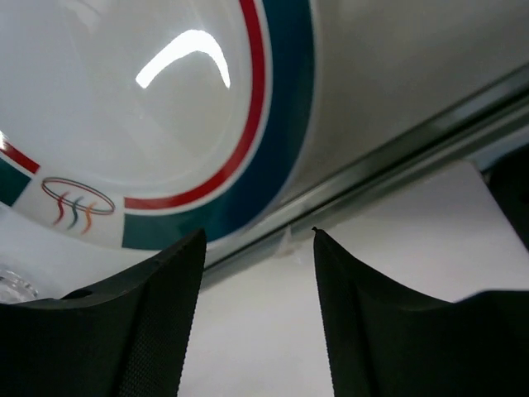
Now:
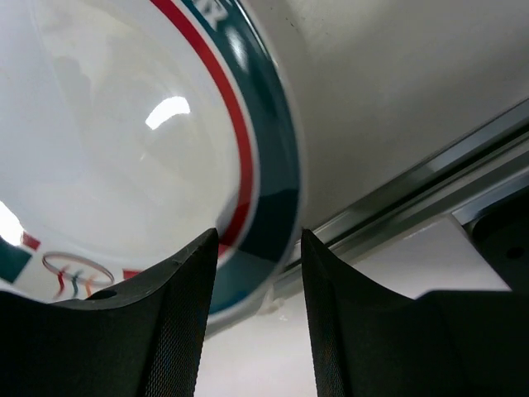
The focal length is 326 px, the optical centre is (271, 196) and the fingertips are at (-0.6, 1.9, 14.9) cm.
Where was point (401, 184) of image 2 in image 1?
[420, 133]
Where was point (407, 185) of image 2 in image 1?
[430, 132]
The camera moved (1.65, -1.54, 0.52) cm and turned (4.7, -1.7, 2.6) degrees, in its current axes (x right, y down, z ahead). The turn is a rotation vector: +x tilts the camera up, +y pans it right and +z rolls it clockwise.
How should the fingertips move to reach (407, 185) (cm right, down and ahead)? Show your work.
In image 1: (430, 132)
Lens distortion: small
Corrected for the turn = (430, 132) rotated by (-4.7, 1.7, -2.6) degrees = (437, 151)
Parallax in y = 151 − 185 = -34 px
Pixels from centre = 151 − 196 = -45 px
Depth = (focal length × move down − pixels from centre × move ahead) ÷ parallax = (326 × (-1.54) − (-45) × 0.52) ÷ (-34) = (-502.04 − (-23.4)) ÷ (-34) = -478.64 ÷ (-34) = 14.1 cm
Right of the camera = (x − centre x) × depth ÷ focal length = (407 − 271) × 14.1 ÷ 326 = 5.9 cm
Down from the camera = (y − centre y) × depth ÷ focal length = (185 − 196) × 14.1 ÷ 326 = -0.5 cm
From the fingertips = (right, down, depth) − fingertips = (5.9, -0.5, 14.1) − (-0.6, 1.9, 14.9) = (6.5, -2.4, -0.8) cm
Between the fingers? no
